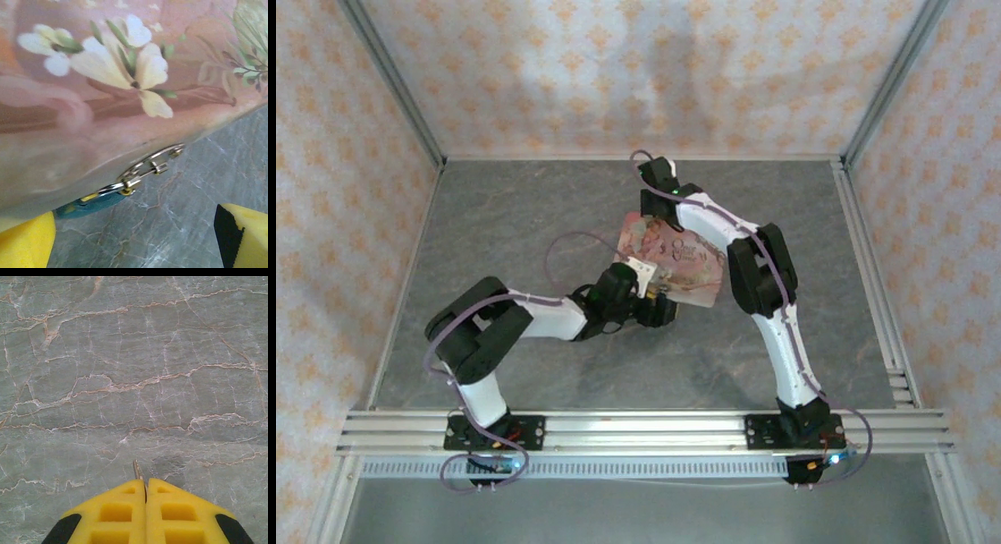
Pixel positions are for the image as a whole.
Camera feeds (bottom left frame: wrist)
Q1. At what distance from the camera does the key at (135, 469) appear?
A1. 5.9in

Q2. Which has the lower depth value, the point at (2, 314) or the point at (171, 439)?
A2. The point at (171, 439)

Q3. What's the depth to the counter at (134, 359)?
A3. 6.8in

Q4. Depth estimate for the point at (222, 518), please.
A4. 2.4in

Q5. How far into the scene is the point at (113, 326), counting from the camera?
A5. 7.2in

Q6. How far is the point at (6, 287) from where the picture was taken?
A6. 8.2in

